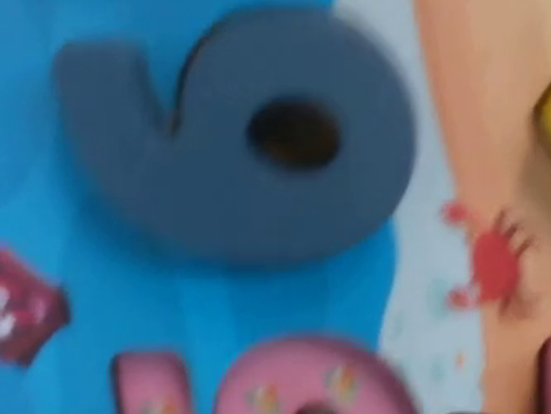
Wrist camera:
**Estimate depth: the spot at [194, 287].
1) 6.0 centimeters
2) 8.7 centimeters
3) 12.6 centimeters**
3

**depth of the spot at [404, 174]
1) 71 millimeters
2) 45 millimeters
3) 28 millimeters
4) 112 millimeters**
4

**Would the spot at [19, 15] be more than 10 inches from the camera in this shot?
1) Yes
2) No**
2

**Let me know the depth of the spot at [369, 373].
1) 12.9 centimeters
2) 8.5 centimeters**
1

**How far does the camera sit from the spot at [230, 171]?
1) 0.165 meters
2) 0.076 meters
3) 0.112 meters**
3

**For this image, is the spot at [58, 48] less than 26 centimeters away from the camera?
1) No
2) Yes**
2

